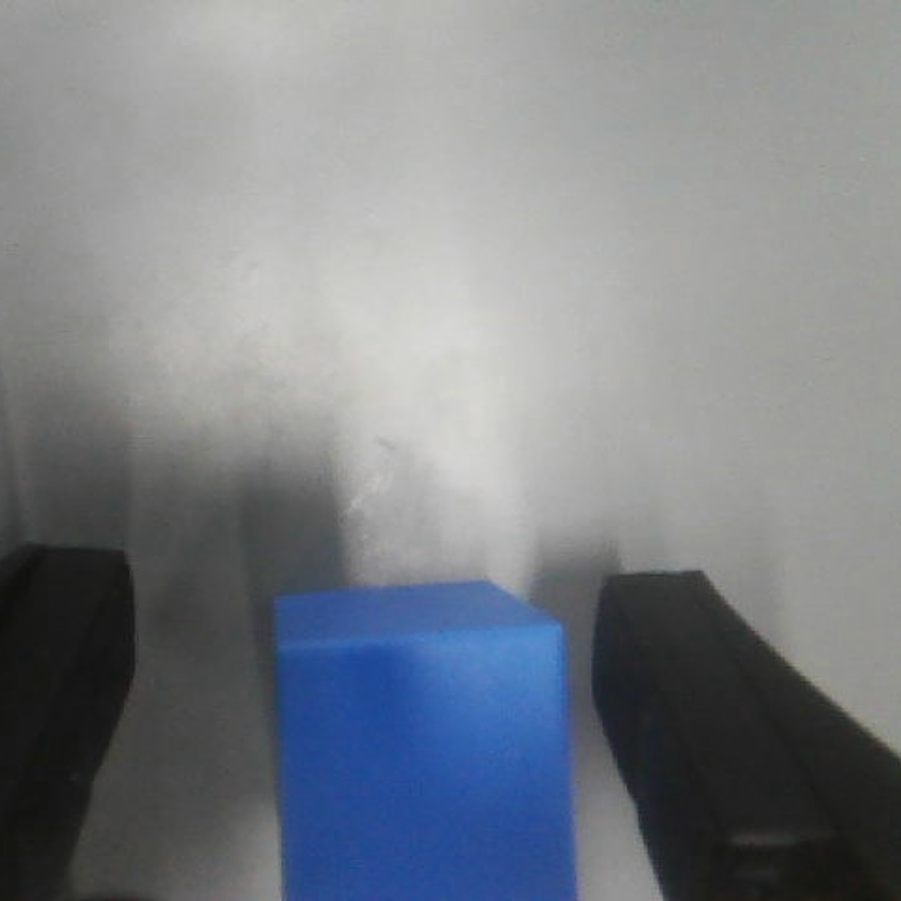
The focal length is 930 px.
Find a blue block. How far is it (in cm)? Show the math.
Location: (427, 746)
Edges: (282, 752), (567, 739)
Apparent size = sqrt((567 - 282)**2 + (752 - 739)**2) = 285 px
Real size ~ 3.3 cm
Depth = focal length * real size / apparent size = 930 * 3.3 / 285 = 10.8 cm
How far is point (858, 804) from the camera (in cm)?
7.3
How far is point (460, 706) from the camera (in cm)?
10.8
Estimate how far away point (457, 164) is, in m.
0.149
